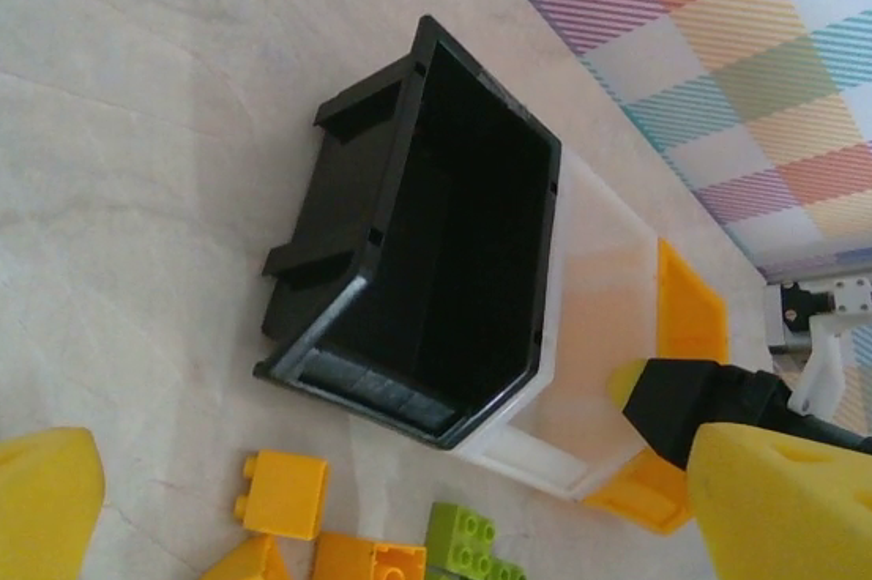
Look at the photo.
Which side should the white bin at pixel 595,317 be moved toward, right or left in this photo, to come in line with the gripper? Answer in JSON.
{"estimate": "left"}
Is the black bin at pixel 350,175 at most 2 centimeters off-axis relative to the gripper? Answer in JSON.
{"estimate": false}
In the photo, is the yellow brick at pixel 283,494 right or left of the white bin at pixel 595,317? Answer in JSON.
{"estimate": "left"}
